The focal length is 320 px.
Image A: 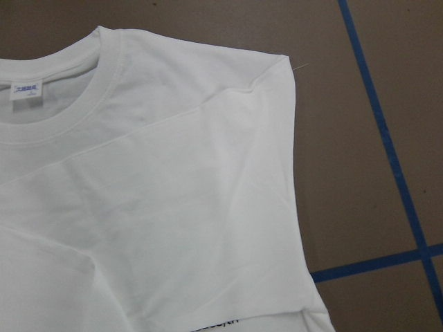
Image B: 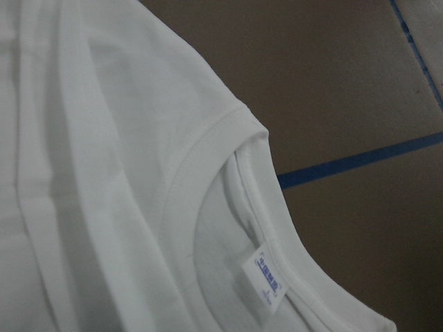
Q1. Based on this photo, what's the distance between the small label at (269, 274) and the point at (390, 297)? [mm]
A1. 103

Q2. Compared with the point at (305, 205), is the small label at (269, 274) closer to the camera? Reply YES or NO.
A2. YES.

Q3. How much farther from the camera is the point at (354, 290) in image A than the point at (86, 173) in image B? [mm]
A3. 140

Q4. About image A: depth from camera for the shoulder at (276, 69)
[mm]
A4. 344

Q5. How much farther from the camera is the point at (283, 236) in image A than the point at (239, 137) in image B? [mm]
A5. 98

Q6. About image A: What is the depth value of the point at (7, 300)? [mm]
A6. 285

